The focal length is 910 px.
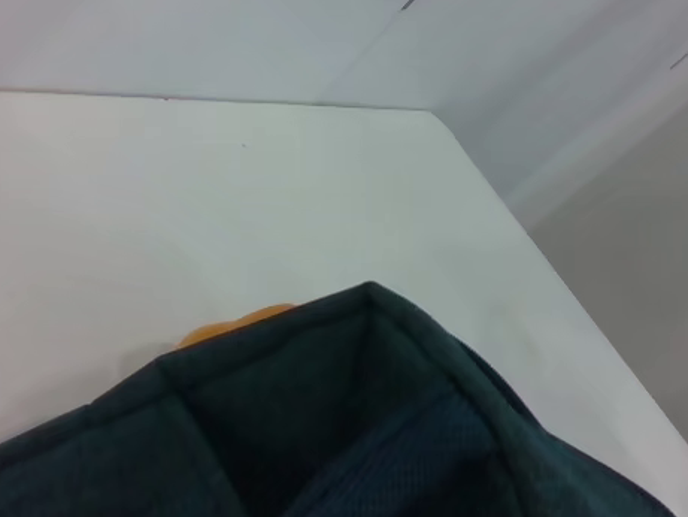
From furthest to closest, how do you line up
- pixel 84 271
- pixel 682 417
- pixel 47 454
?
1. pixel 682 417
2. pixel 84 271
3. pixel 47 454

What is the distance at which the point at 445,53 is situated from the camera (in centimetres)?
77.9

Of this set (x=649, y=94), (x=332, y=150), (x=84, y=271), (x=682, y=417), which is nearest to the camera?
(x=84, y=271)

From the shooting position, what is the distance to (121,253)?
47.0cm

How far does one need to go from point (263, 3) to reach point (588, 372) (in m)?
0.42

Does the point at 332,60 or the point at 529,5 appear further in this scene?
the point at 529,5

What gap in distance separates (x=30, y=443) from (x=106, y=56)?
239 millimetres

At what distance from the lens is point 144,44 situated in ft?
1.70

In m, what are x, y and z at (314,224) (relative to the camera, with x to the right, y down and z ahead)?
(-0.020, -0.023, 0.618)

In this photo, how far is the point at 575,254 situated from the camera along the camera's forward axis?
163.3cm

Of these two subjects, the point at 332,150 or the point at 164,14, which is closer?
the point at 164,14

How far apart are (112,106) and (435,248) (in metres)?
0.29

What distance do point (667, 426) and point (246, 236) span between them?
0.47m

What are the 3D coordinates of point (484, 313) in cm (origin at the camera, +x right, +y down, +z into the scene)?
(10.9, 4.3, 71.1)

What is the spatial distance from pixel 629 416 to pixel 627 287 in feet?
2.81

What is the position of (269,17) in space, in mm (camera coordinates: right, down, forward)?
(-47, -152, 570)

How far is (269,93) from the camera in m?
0.66

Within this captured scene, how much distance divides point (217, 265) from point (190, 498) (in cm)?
17.0

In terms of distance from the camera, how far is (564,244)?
1641 millimetres

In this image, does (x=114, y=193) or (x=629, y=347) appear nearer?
(x=114, y=193)

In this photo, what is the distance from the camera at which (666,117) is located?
5.002 feet

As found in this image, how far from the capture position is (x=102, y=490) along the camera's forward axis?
1.178 ft

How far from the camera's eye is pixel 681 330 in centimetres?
154.9
